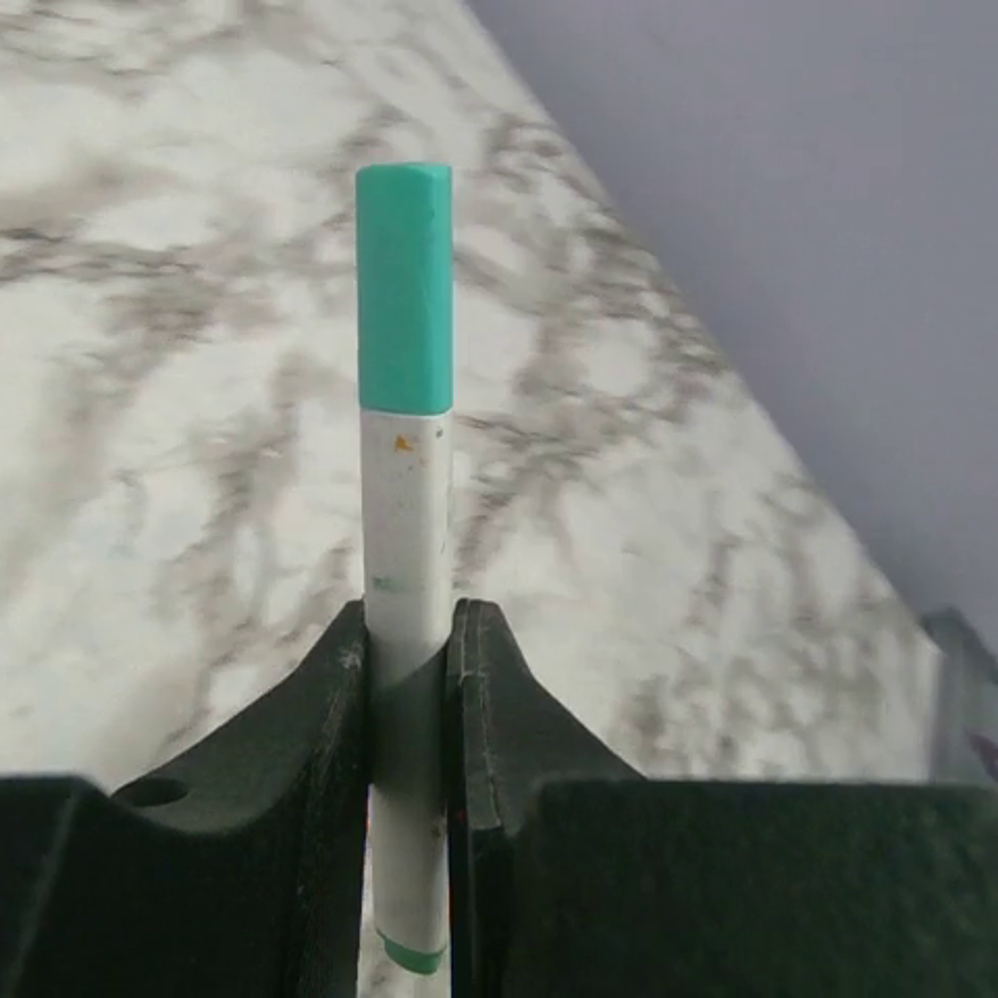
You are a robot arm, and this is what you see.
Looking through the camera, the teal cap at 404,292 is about 10.7cm away.
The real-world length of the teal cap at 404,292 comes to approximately 2.9cm.
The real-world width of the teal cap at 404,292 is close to 1.1cm.
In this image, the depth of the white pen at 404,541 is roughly 11.8cm.
